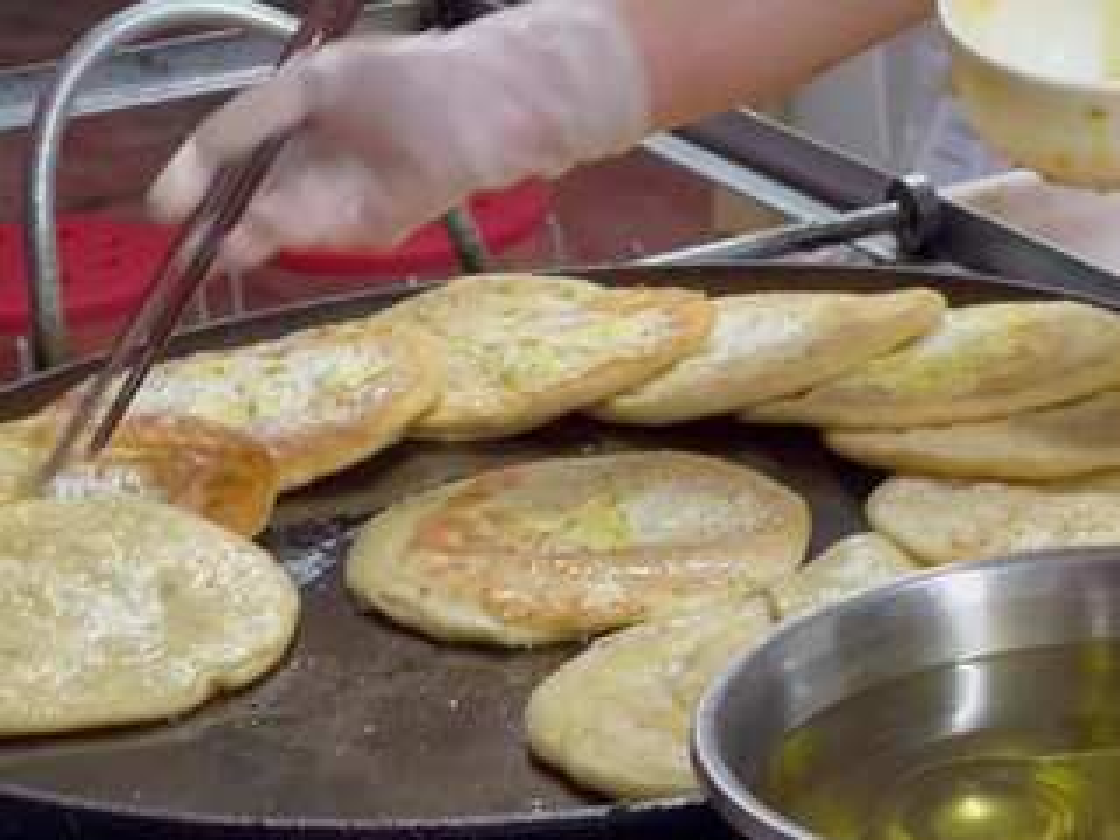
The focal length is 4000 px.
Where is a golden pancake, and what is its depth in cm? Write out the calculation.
Position in the image: (575, 547)
Edges: (348, 575), (806, 519)
Apparent size = √((806 − 348)² + (575 − 519)²) = 461 px
Physical size ≈ 14.4 cm
Depth = focal length × physical size ÷ apparent size = 4000 × 14.4 ÷ 461 = 124.9 cm
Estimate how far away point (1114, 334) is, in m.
1.363
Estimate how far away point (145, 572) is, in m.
1.230
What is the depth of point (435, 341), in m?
1.395
